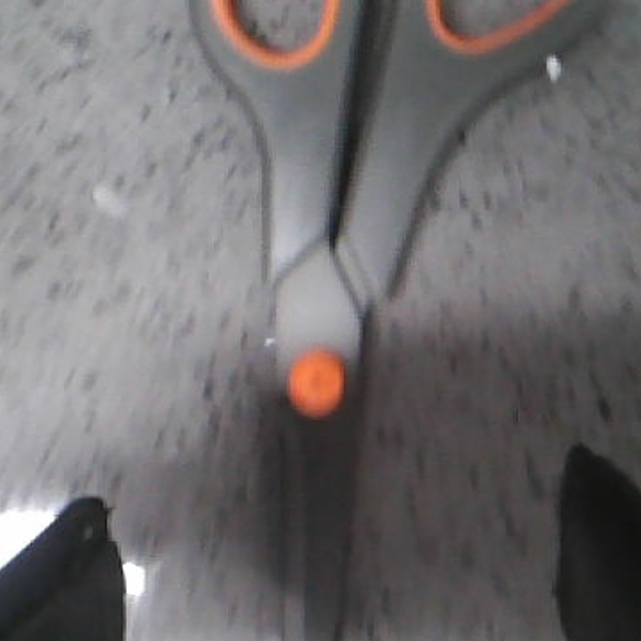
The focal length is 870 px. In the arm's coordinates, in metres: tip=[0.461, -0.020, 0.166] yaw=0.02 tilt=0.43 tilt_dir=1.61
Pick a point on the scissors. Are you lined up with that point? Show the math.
Scissors: at (360, 109)
Spot straight below the gripper: (352, 507)
Offset right in the image ≈ 0.003 m
Offset up in the image ≈ 0.073 m
Image right, in the arm's axes = (cos(yaw), sin(yaw)) = (cos(0.02), sin(0.02)) = (1.000, 0.020)
Image up, in the arm's axes = (-sin(yaw), cos(yaw)) = (-0.020, 1.000)
Move = offset right × image right + offset up × image up = 0.003 × (1.000, 0.020) + 0.073 × (-0.020, 1.000) = (0.002, 0.073) m
Target = tip + move = (0.461, -0.020) + (0.002, 0.073) = (0.463, 0.053) m
Distance to move = √(0.002² + 0.073²) = 0.073 m
Lined up (within 0.02 m)? 0.073 ≥ 0.02, so no
